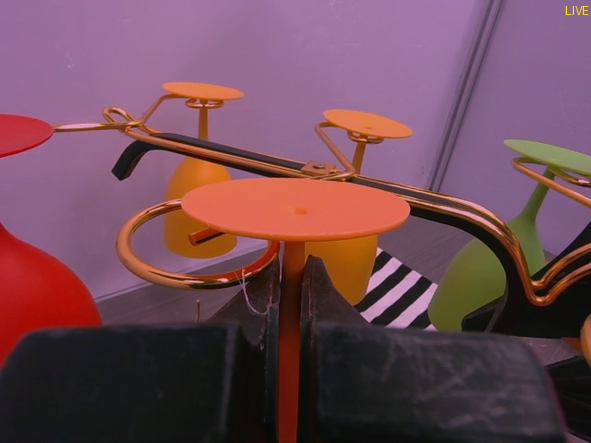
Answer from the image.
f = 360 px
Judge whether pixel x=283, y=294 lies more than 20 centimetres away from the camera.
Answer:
No
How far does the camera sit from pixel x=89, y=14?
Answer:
Estimated at 36.0 centimetres.
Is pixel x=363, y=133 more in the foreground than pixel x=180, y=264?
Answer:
Yes
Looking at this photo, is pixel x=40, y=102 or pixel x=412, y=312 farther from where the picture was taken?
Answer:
Looks like pixel x=412, y=312.
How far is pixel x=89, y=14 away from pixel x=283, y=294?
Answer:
They're about 39.7 centimetres apart.
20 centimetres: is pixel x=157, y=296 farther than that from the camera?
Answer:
Yes
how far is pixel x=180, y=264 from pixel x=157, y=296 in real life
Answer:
They're about 7.3 centimetres apart.
